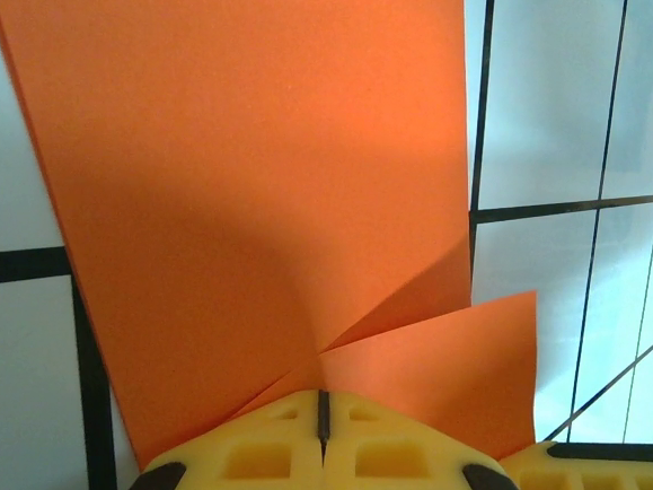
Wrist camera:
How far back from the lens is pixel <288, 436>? The picture puts pixel <288, 436> at a depth of 0.072 m.
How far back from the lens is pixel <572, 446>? The picture puts pixel <572, 446> at a depth of 0.114 m.
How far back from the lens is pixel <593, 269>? The picture puts pixel <593, 269> at a depth of 0.200 m.
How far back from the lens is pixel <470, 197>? The picture puts pixel <470, 197> at a depth of 0.124 m.
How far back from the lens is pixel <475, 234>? The picture puts pixel <475, 234> at a depth of 0.129 m.
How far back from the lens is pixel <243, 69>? The picture puts pixel <243, 69> at a depth of 0.073 m.
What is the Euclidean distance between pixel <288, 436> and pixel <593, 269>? A string stretched from pixel <288, 436> to pixel <593, 269> would measure 0.180 m.
